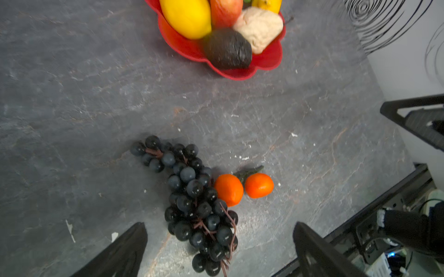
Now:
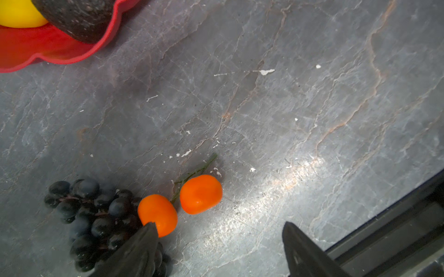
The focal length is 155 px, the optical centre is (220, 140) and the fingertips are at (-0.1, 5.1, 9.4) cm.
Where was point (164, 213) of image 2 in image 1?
[240, 188]
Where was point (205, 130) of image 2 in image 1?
[259, 150]
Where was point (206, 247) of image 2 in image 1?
[241, 230]
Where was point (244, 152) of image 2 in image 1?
[277, 172]
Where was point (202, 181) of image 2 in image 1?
[263, 179]
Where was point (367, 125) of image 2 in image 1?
[329, 182]
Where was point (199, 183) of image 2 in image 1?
[260, 179]
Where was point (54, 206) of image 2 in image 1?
[139, 154]
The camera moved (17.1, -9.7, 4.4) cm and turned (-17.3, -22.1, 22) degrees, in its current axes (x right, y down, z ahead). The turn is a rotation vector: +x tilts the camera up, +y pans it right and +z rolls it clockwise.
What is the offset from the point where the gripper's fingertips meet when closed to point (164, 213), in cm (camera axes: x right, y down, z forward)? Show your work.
Match in image 1: (240, 188)
Lens distortion: small
With the camera's turn undone = (240, 188) rotated by (17.3, 22.1, -22) degrees = (314, 119)
Parallax in x = 314 - 164 = 150 px
Pixels from centre = 314 - 220 = 94 px
Depth = (focal length * move right - pixels from centre * move ahead) / parallax = (155 * 17.1 - 94 * 4.4) / 150 = (2650.5 - 413.6) / 150 = 2236.9 / 150 = 14.9 cm
Right of the camera: about -5.4 cm
Down from the camera: about 6.6 cm
Offset = (right, down, depth) - fingertips = (-5.4, 6.6, 14.9) - (-0.1, 5.1, 9.4) = (-5.3, 1.5, 5.5) cm
Between the fingers? no
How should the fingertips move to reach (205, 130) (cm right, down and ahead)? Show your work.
Match in image 1: (259, 150)
Lens distortion: small
With the camera's turn undone = (259, 150) rotated by (17.3, 22.1, -22) degrees = (327, 67)
Parallax in x = 327 - 205 = 122 px
Pixels from centre = 327 - 220 = 107 px
Depth = (focal length * move right - pixels from centre * move ahead) / parallax = (155 * 17.1 - 107 * 4.4) / 122 = (2650.5 - 470.8) / 122 = 2179.7 / 122 = 17.9 cm
Right of the camera = (x - centre x) * depth / focal length = (205 - 220) * 17.9 / 155 = -1.7 cm
Down from the camera = (y - centre y) * depth / focal length = (130 - 140) * 17.9 / 155 = -1.2 cm
Offset = (right, down, depth) - fingertips = (-1.7, -1.2, 17.9) - (-0.1, 5.1, 9.4) = (-1.6, -6.3, 8.5) cm
Between the fingers? no
